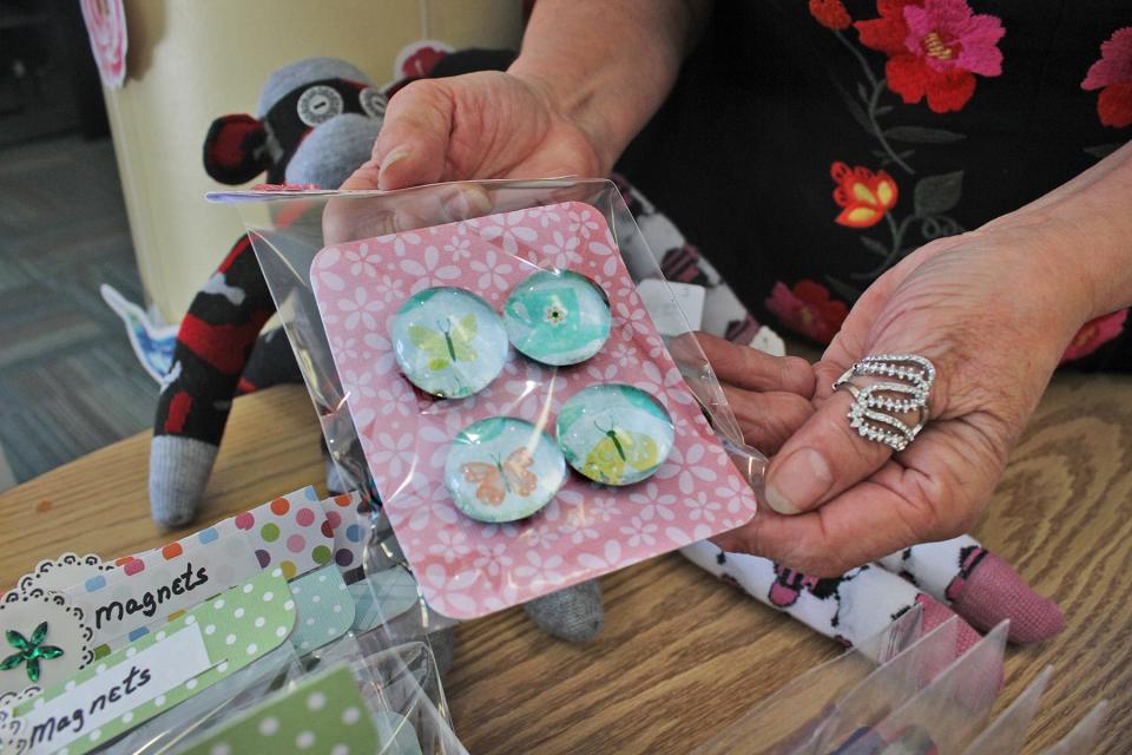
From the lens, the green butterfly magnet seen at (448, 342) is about 27.4 centimeters away.
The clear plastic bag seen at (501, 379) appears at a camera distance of 28.6 centimeters.
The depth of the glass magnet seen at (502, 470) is 26.3 centimeters.
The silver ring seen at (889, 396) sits 28.2 centimeters from the camera.
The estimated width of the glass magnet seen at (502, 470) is 2.5 centimeters.
